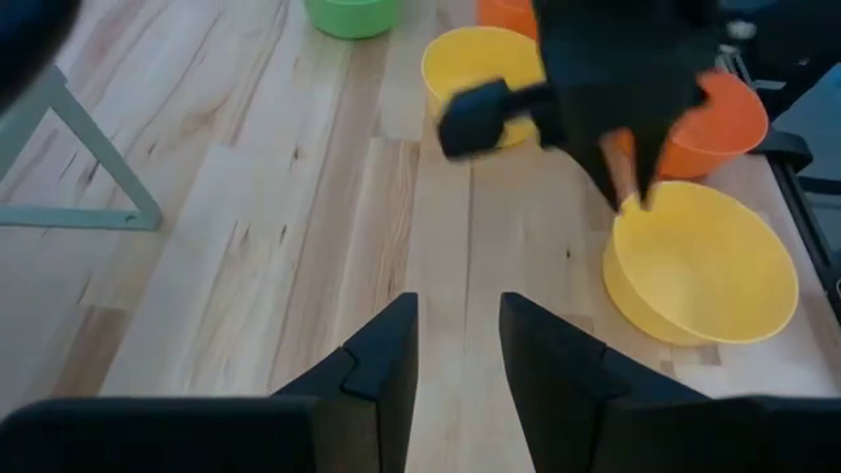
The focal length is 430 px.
**Question:** What's the horizontal offset of the yellow mini bowl at 699,267 from the tool tip in this view in meters?
**Answer:** right by 0.202 m

**Question:** How far forward is the yellow mini bowl at 699,267, measured from the fingertips along where the gripper points in meters?
**Answer:** 0.203 m

